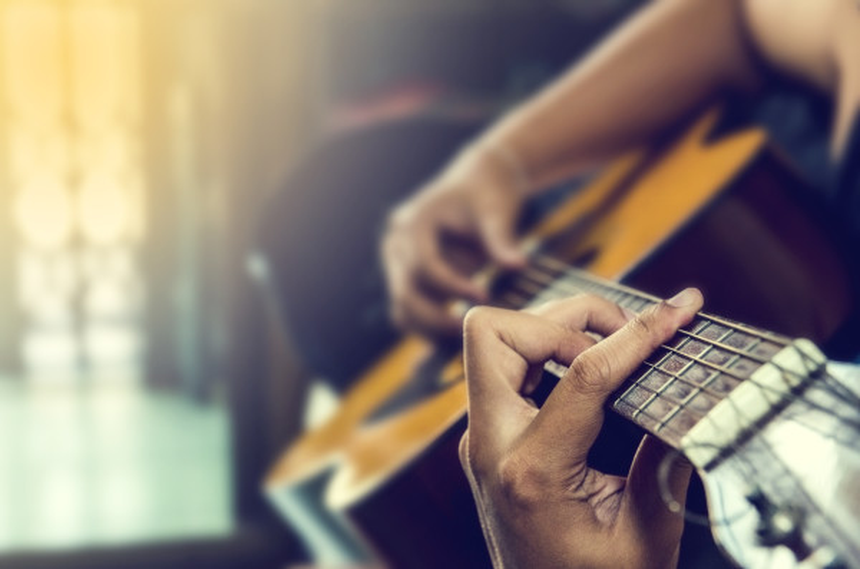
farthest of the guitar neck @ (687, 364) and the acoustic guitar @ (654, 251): acoustic guitar
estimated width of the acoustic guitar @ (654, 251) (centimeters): 31.2
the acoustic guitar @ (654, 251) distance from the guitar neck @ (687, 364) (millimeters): 396
